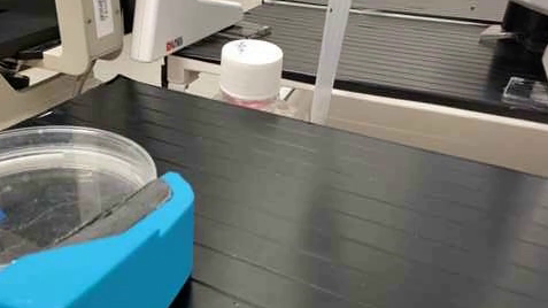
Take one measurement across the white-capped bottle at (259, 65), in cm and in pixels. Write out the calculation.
Physical span: about 3.6 cm
Edge pixels: (256, 108), (262, 40)
Span in the image = sqrt((262 - 256)^2 + (108 - 40)^2) = 68 px
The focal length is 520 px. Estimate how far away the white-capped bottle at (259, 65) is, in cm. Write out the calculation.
Depth = focal length * physical span / span in the image = 520 * 3.6 / 68 = 27.5 cm
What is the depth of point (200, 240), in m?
0.17
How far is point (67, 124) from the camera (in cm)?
23.3
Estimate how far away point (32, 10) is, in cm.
30.6
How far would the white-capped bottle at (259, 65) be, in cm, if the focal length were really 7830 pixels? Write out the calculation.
Depth = focal length * physical span / span in the image = 7830 * 3.6 / 68 = 414.5 cm
